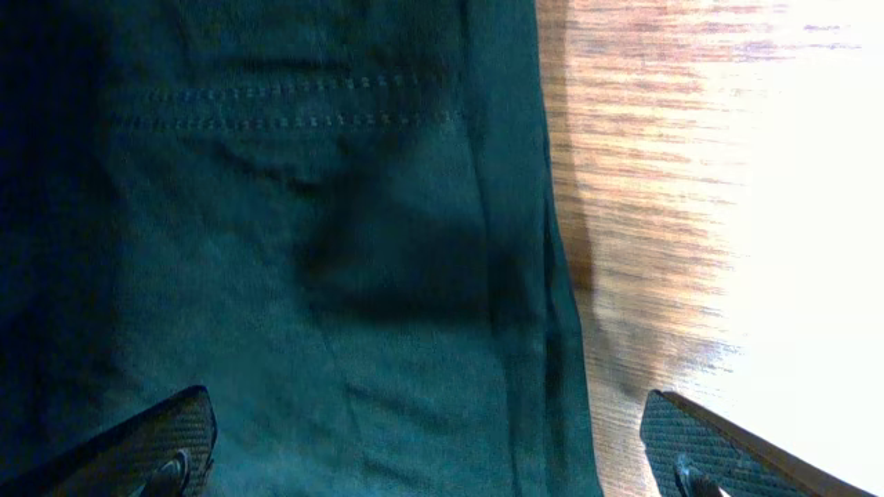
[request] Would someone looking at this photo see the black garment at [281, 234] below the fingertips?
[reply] No.
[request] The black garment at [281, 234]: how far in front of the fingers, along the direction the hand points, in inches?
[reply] About 1.4 inches.
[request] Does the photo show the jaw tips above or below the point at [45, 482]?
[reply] Above.
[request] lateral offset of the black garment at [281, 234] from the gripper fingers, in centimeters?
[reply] Left: 4.1 centimeters.
